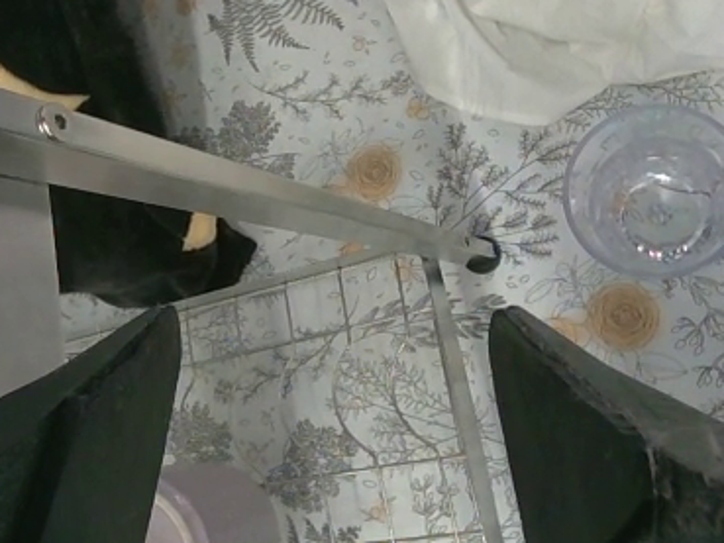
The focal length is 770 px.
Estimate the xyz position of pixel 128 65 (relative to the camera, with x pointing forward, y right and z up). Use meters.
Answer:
(0.493, -0.154, 0.136)

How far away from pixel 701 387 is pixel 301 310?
252 mm

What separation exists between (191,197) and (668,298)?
0.315 meters

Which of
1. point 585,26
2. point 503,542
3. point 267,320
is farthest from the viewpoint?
point 267,320

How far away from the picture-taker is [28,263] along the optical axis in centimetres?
16.3

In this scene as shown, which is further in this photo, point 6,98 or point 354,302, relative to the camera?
point 354,302

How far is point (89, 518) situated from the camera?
98mm

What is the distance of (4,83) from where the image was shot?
448 millimetres

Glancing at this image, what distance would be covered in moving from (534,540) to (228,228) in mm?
444

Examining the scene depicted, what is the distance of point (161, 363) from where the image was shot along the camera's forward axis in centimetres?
13.5

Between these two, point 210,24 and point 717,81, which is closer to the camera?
point 717,81

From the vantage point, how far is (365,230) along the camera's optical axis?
0.314m

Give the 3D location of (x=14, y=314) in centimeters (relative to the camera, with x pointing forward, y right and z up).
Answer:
(15.7, -7.2, -0.9)

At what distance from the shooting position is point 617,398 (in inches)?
3.80

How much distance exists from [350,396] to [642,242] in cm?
20.7

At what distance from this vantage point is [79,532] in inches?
3.72

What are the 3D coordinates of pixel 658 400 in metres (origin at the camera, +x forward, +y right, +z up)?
(0.097, 0.037, -0.016)

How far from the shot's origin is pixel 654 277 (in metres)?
0.442

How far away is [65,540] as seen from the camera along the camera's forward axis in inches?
3.55

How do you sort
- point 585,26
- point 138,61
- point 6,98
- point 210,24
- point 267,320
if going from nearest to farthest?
1. point 6,98
2. point 585,26
3. point 138,61
4. point 267,320
5. point 210,24

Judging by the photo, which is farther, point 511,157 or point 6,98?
point 511,157

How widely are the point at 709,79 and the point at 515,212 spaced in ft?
0.440

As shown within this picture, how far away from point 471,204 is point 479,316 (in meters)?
0.070
